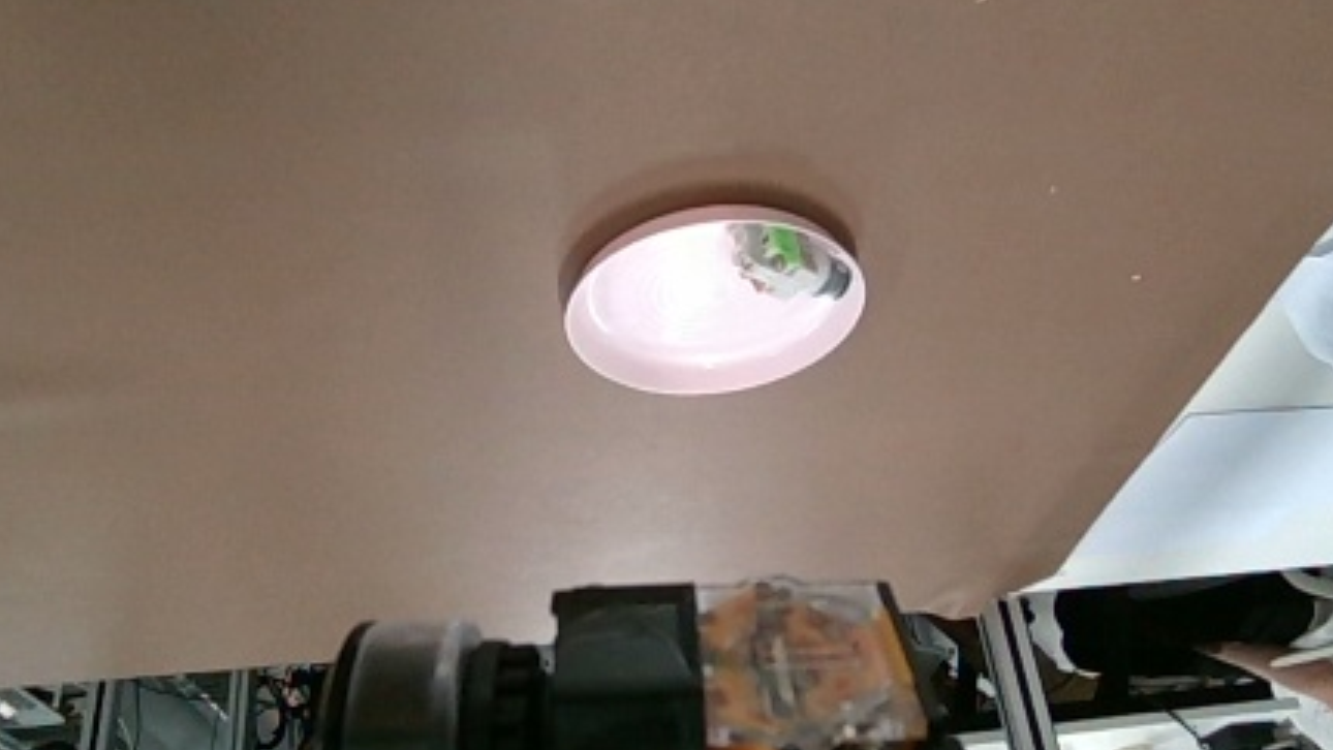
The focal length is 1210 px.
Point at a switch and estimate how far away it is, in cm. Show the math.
Position in the image: (801, 695)
Endpoints: (705, 675), (906, 657)
Span in the image = √((906 - 705)² + (675 - 657)²) = 202 px
Real span ≈ 2.4 cm
Depth = focal length · real span / span in the image = 1210 · 2.4 / 202 = 14.4 cm
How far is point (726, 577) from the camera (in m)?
1.141
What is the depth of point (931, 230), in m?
0.713
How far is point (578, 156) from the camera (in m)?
0.618
